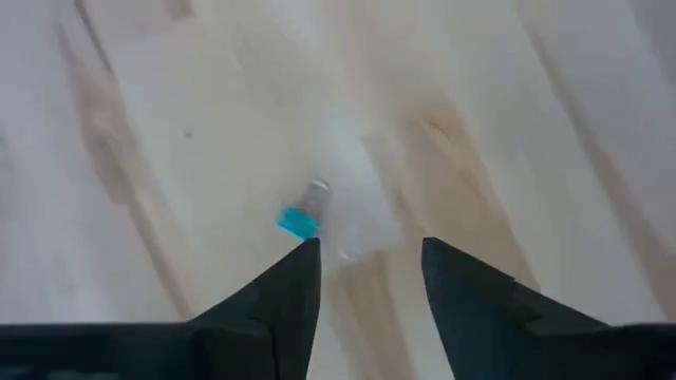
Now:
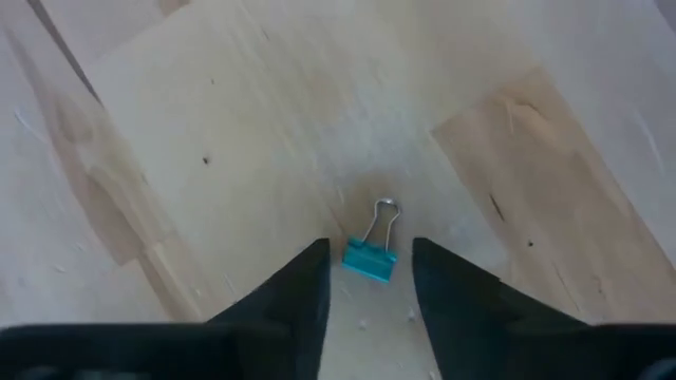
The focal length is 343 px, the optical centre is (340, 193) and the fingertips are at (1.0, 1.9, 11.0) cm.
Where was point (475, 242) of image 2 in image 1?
[380, 221]
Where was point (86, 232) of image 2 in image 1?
[92, 176]
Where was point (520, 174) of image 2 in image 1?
[423, 179]
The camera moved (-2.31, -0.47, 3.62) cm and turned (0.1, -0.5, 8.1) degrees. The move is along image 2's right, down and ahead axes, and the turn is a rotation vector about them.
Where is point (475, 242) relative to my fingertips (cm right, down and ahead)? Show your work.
Match in image 1: (380, 221)
Lens distortion: small
Corrected for the turn = (380, 221) rotated by (-0.1, 0.5, -8.1) degrees = (387, 215)
Parallax in x = 387 − 475 = -88 px
Pixels from centre = 387 − 340 = 47 px
Depth = (focal length × move right − pixels from centre × move ahead) ÷ parallax = (343 × (-2.31) − 47 × 3.62) ÷ (-88) = (-792.33 − 170.14) ÷ (-88) = -962.47 ÷ (-88) = 10.9 cm
Right of the camera = (x − centre x) × depth ÷ focal length = (475 − 340) × 10.9 ÷ 343 = 4.3 cm
Down from the camera = (y − centre y) × depth ÷ focal length = (242 − 193) × 10.9 ÷ 343 = 1.6 cm
From the fingertips = (right, down, depth) − fingertips = (4.3, 1.6, 10.9) − (1.0, 1.9, 11.0) = (3.3, -0.3, -0.1) cm
Between the fingers? maybe
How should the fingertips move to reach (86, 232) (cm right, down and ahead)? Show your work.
Match in image 1: (92, 176)
Lens distortion: small
Corrected for the turn = (92, 176) rotated by (-0.1, 0.5, -8.1) degrees = (97, 211)
Parallax in y = 211 − 232 = -21 px
Pixels from centre = 211 − 193 = 18 px
Depth = (focal length × move down − pixels from centre × move ahead) ÷ parallax = (343 × (-0.47) − 18 × 3.62) ÷ (-21) = (-161.21 − 65.16) ÷ (-21) = -226.37 ÷ (-21) = 10.8 cm
Right of the camera = (x − centre x) × depth ÷ focal length = (86 − 340) × 10.8 ÷ 343 = -8.0 cm
Down from the camera = (y − centre y) × depth ÷ focal length = (232 − 193) × 10.8 ÷ 343 = 1.2 cm
From the fingertips = (right, down, depth) − fingertips = (-8.0, 1.2, 10.8) − (1.0, 1.9, 11.0) = (-9.0, -0.7, -0.2) cm
Between the fingers? no
